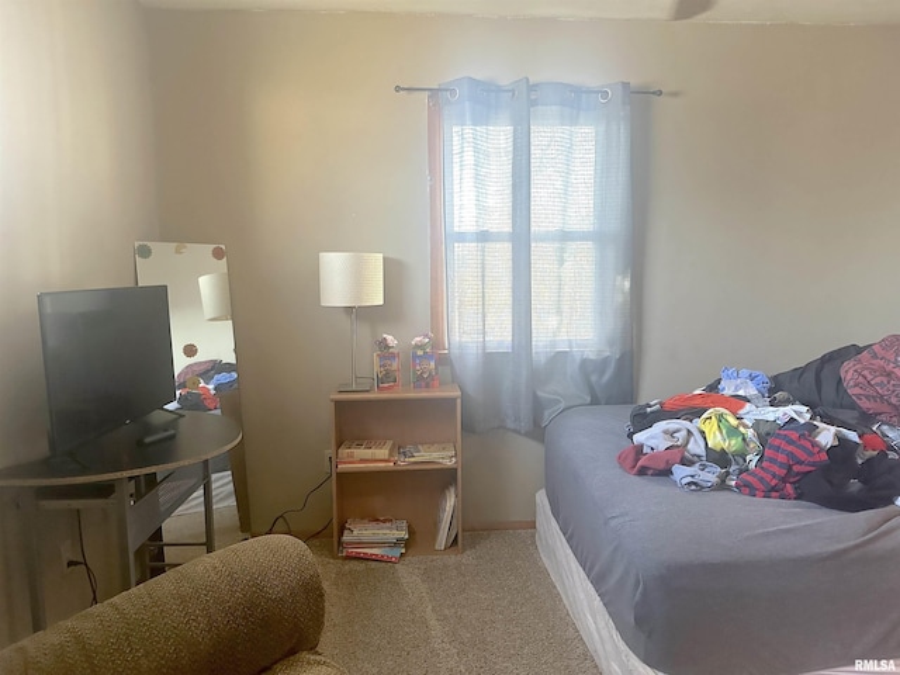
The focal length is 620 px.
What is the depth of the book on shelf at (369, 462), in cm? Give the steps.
Endpoints: (335, 463), (395, 462)
Real span ~ 25.8 cm
Span in the image = sqrt((395 - 335)**2 + (463 - 462)**2) = 60 px
Depth = focal length * real span / span in the image = 620 * 25.8 / 60 = 266.6 cm
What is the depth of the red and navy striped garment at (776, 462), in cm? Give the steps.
Endpoints: (806, 429), (749, 496)
Real span ~ 25.4 cm
Span in the image = sqrt((806 - 749)**2 + (496 - 429)**2) = 88 px
Depth = focal length * real span / span in the image = 620 * 25.4 / 88 = 179.0 cm
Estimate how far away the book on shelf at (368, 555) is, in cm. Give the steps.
Endpoints: (340, 551), (401, 555)
Real span ~ 26.3 cm
Span in the image = sqrt((401 - 340)**2 + (555 - 551)**2) = 61 px
Depth = focal length * real span / span in the image = 620 * 26.3 / 61 = 267.3 cm
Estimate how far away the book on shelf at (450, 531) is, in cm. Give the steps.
Endpoints: (453, 507), (450, 547)
Real span ~ 18.0 cm
Span in the image = sqrt((453 - 450)**2 + (547 - 507)**2) = 40 px
Depth = focal length * real span / span in the image = 620 * 18.0 / 40 = 279.0 cm
